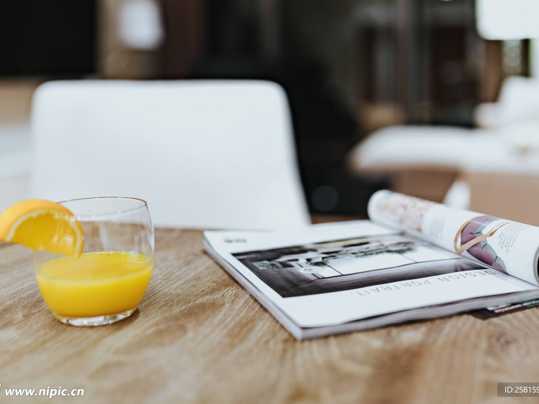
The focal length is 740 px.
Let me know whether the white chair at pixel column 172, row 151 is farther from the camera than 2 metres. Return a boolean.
false
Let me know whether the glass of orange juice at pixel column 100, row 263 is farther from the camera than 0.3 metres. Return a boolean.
true
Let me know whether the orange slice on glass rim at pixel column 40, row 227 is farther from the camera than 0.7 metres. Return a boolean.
false
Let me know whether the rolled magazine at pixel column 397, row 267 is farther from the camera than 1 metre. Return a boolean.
false
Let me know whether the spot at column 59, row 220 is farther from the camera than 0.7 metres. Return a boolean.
false
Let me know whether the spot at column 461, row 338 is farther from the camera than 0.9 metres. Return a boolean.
false
